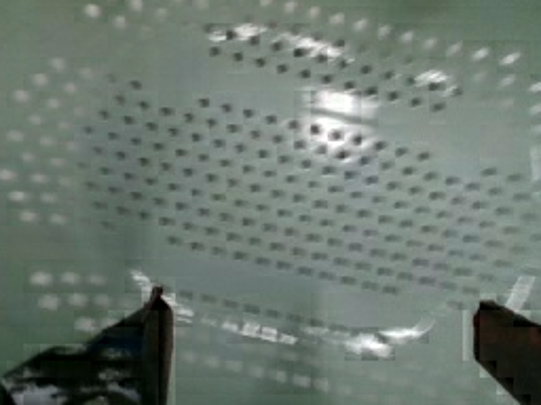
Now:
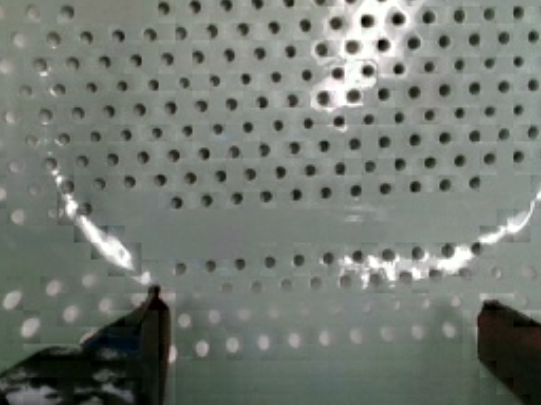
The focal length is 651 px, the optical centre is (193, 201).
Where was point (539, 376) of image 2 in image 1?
on the gripper
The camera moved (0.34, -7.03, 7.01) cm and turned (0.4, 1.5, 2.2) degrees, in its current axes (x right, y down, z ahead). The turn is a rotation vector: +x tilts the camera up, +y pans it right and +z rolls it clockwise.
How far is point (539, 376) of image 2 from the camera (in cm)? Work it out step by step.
Match in image 1: it moves with the camera, so can't triangulate
Estimated depth ≈ 14.3 cm
